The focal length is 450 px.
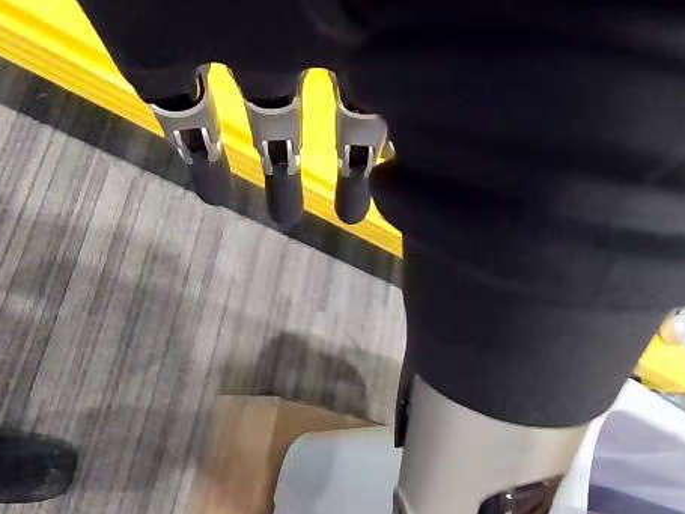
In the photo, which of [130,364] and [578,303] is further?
[130,364]

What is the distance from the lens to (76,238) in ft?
1.860

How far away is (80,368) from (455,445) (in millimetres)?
559

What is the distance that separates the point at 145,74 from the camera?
3.94 inches

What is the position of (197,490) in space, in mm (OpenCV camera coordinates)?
(-176, 286, 553)

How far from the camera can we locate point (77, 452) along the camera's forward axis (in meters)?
0.510

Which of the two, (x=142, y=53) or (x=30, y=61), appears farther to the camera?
(x=30, y=61)

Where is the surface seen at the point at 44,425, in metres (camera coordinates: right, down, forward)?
(-0.319, 0.182, 0.500)

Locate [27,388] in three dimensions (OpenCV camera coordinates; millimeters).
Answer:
(-337, 142, 503)

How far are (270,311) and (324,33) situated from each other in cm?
61.2

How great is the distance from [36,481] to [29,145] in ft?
1.233

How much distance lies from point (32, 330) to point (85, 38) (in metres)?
0.317

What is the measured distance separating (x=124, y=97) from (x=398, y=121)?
440 millimetres

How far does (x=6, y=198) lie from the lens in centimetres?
54.4

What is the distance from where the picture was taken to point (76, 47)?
39.3 centimetres

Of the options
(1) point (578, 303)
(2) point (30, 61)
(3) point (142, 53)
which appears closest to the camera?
(1) point (578, 303)

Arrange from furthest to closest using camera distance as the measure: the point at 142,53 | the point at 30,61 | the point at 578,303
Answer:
the point at 30,61 → the point at 142,53 → the point at 578,303

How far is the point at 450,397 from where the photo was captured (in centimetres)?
7.7

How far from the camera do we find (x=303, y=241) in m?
0.722

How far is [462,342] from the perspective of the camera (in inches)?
2.79

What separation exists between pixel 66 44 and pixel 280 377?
1.470 feet

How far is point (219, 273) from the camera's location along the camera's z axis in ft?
2.102

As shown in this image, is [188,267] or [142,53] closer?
[142,53]
